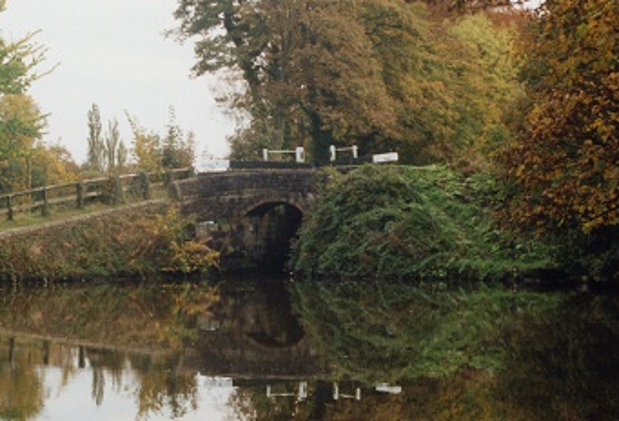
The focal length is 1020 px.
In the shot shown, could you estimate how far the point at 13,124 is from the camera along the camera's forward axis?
31785 millimetres

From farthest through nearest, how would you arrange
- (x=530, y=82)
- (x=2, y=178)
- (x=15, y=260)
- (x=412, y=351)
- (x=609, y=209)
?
(x=2, y=178), (x=15, y=260), (x=530, y=82), (x=412, y=351), (x=609, y=209)

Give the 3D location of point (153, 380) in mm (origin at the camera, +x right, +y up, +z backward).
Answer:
(-1634, -1779, -10680)

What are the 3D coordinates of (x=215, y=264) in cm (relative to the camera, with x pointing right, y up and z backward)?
(-304, -173, -3296)

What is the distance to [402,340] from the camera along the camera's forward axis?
1384 centimetres

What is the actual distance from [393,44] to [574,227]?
17853 millimetres

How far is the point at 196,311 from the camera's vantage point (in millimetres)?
19896

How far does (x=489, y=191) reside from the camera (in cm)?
2998

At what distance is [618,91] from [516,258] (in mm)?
18014

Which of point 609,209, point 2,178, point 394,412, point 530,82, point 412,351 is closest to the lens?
point 394,412

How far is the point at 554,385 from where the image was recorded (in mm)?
9424

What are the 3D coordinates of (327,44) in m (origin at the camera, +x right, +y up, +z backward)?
(0.63, 5.71, -35.45)

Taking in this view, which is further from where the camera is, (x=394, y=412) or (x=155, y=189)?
(x=155, y=189)

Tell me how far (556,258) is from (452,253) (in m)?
3.92

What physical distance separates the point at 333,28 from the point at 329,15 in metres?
0.45

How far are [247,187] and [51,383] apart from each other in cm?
2332

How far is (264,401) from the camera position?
9.08 metres

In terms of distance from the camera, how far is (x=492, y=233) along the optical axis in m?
28.6

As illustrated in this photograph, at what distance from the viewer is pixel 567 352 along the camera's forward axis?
11668mm

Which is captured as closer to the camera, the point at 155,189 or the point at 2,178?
the point at 155,189

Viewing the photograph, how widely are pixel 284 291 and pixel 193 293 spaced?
2.28 metres

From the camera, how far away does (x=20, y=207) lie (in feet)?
102
